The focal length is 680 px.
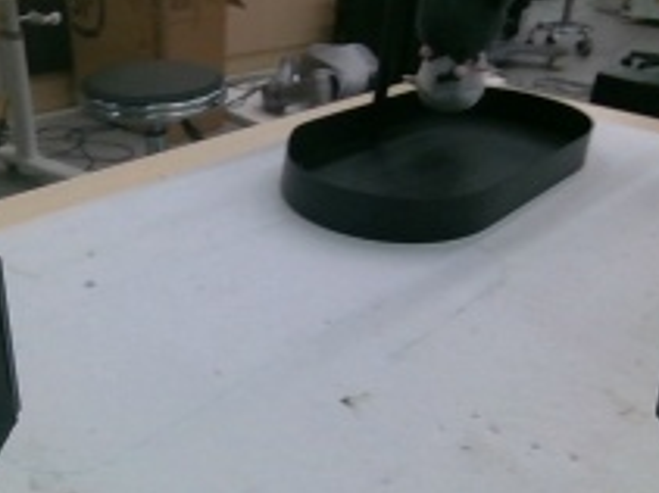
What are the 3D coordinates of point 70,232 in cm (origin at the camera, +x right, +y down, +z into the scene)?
(-15.8, -0.9, 40.1)

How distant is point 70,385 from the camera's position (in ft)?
0.915

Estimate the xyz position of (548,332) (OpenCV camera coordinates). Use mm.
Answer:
(105, 42, 341)

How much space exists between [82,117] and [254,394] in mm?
2518

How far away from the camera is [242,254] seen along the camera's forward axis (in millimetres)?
389

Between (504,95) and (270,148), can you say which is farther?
(504,95)

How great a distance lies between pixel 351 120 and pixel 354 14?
295.4cm

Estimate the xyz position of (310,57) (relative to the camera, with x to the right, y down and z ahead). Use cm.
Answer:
(-7.7, -72.9, 262.4)

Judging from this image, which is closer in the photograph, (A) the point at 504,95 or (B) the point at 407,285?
(B) the point at 407,285

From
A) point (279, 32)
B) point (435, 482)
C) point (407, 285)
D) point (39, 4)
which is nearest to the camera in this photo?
point (435, 482)

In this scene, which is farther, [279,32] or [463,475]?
[279,32]

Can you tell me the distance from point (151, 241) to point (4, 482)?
18.7 centimetres

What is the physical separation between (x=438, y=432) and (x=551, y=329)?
10.3cm

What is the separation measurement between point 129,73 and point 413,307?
1.280m

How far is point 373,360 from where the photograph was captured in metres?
0.311

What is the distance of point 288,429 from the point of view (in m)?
0.268

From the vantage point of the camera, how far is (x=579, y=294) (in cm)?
37.5

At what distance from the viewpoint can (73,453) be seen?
24.6cm

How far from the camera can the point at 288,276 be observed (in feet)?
1.218

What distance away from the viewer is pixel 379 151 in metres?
0.552

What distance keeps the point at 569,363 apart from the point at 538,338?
0.021 m

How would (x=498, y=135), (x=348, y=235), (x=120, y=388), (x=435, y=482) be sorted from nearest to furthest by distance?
(x=435, y=482) < (x=120, y=388) < (x=348, y=235) < (x=498, y=135)

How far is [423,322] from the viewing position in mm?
340
